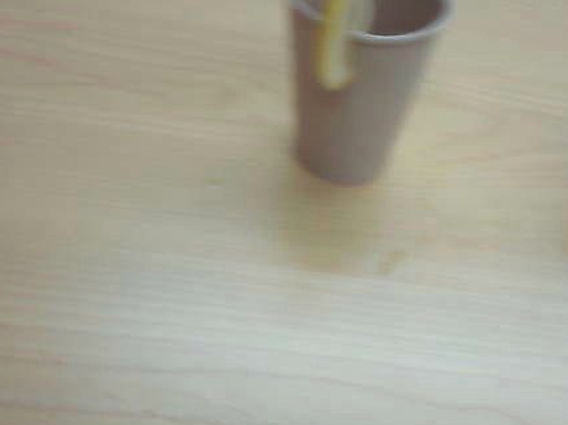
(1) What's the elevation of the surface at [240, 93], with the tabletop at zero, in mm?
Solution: Relative to the tabletop, the height of the surface at [240, 93] is 0 millimetres.
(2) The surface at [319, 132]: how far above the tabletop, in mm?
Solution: The surface at [319, 132] is 32 millimetres above the tabletop.
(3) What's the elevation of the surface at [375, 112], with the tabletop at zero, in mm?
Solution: Relative to the tabletop, the height of the surface at [375, 112] is 51 millimetres.
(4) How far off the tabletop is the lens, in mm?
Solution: The lens's height over the tabletop is 220 millimetres.
